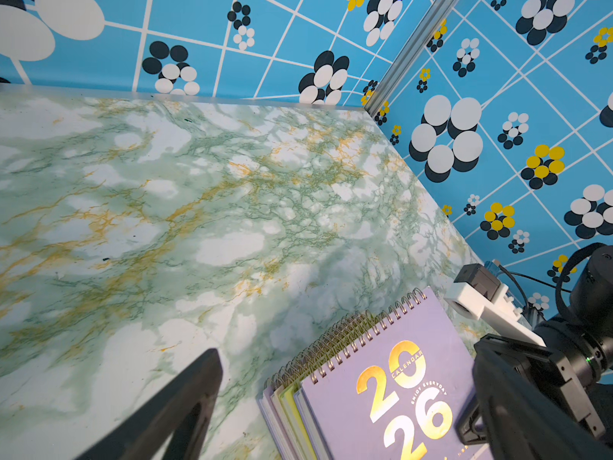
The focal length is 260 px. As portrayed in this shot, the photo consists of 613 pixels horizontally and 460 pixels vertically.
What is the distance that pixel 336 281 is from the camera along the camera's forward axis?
38.9 centimetres

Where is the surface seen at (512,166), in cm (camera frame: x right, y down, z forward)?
(52.9, -15.1, 58.4)

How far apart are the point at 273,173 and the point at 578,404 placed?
44.0 centimetres

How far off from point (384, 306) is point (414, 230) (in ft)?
0.728

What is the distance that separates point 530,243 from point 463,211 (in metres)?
0.180

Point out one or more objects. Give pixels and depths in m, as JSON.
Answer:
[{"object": "table", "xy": [162, 199], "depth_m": 0.337}]

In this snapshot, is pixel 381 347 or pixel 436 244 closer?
pixel 381 347

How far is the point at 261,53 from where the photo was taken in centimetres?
48.6

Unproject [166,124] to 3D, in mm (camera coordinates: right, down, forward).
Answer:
(-197, -145, 396)

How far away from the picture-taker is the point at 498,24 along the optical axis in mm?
532

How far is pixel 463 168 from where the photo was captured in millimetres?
674

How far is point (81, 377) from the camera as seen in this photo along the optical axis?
9.31 inches

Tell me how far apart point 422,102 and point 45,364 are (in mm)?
856

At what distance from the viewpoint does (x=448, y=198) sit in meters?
0.726

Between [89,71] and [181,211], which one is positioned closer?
[181,211]

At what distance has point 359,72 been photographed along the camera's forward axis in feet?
2.220

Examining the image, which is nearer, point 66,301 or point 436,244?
point 66,301

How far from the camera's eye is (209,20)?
401 millimetres
